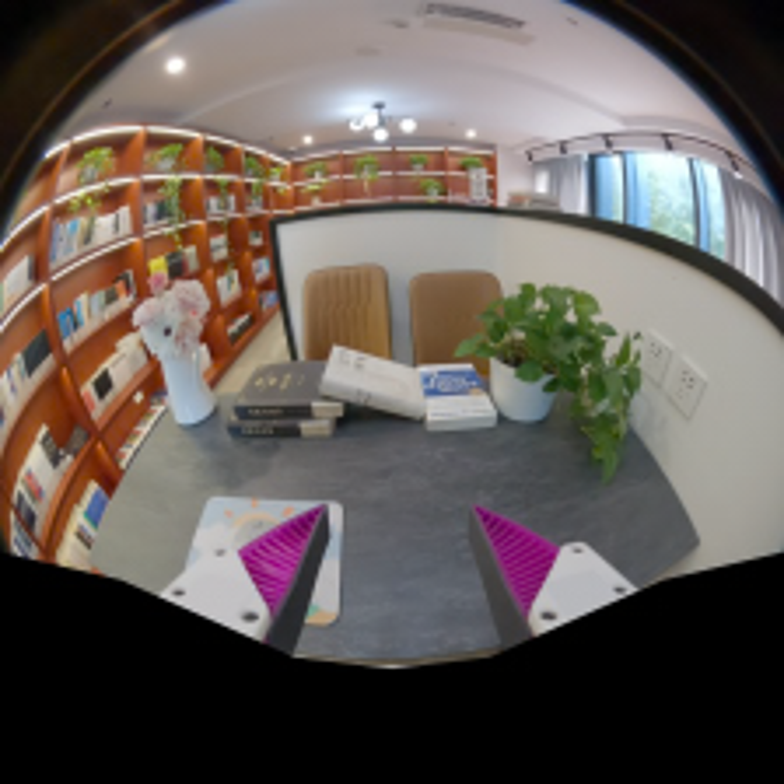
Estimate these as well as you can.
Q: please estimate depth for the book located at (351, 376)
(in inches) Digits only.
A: 23.5
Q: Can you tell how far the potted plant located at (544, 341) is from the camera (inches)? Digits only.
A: 16.1
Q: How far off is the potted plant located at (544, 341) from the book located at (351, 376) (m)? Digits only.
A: 0.360
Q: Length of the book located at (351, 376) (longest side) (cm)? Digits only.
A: 20.4
